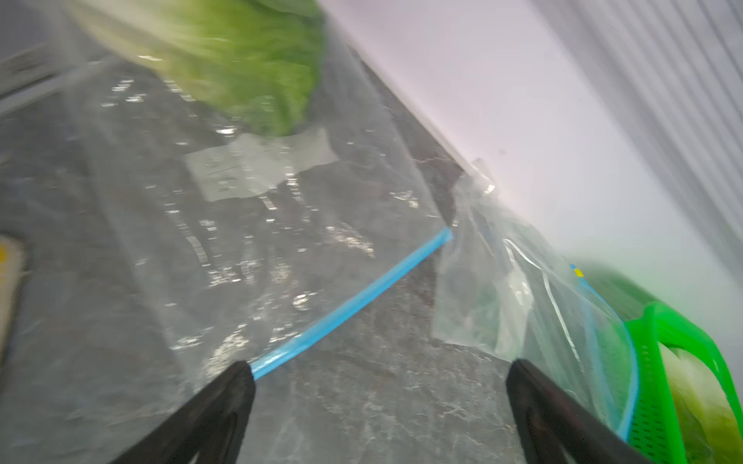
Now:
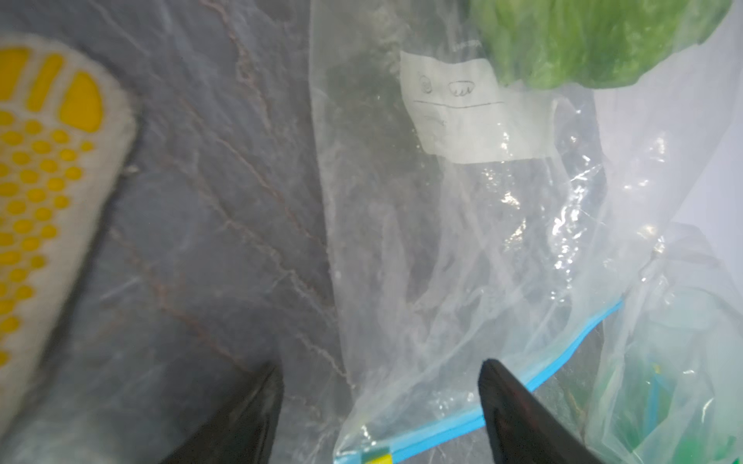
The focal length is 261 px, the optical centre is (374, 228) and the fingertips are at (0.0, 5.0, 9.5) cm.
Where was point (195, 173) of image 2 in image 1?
[62, 263]
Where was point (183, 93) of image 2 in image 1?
[48, 231]
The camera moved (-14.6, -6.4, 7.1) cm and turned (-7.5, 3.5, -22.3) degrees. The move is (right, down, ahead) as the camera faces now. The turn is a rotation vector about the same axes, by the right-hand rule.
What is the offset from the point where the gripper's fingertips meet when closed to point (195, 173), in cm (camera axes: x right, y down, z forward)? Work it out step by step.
In image 1: (62, 263)
Lens distortion: small
Without the rotation = (62, 263) rotated by (7.5, -3.5, 22.3) degrees = (31, 94)
Shift in x = 31 − 195 = -164 px
Pixels from centre = 31 − 374 = -343 px
Depth = (focal length × move right − pixels from centre × move ahead) / shift = (261 × (-14.6) − (-343) × 7.1) / (-164) = (-3810.6 − (-2435.3)) / (-164) = -1375.3 / (-164) = 8.4 cm
Right of the camera = (x − centre x) × depth / focal length = (195 − 374) × 8.4 / 261 = -5.8 cm
Down from the camera = (y − centre y) × depth / focal length = (173 − 228) × 8.4 / 261 = -1.8 cm
Offset = (right, down, depth) − fingertips = (-5.8, -1.8, 8.4) − (0.0, 5.0, 9.5) = (-5.8, -6.8, -1.1) cm
If I closed now, would that point be between the fingertips? no
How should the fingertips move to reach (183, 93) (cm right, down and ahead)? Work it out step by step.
In image 1: (48, 231)
Lens distortion: small
Without the rotation = (48, 231) rotated by (7.5, -3.5, 22.3) degrees = (23, 52)
Shift in x = 23 − 183 = -160 px
Pixels from centre = 23 − 374 = -351 px
Depth = (focal length × move right − pixels from centre × move ahead) / shift = (261 × (-14.6) − (-351) × 7.1) / (-160) = (-3810.6 − (-2492.1)) / (-160) = -1318.5 / (-160) = 8.2 cm
Right of the camera ≈ -6.1 cm
Down from the camera ≈ -4.0 cm
Offset = (right, down, depth) − fingertips = (-6.1, -4.0, 8.2) − (0.0, 5.0, 9.5) = (-6.1, -9.0, -1.3) cm
If I closed now, would that point be between the fingertips? no
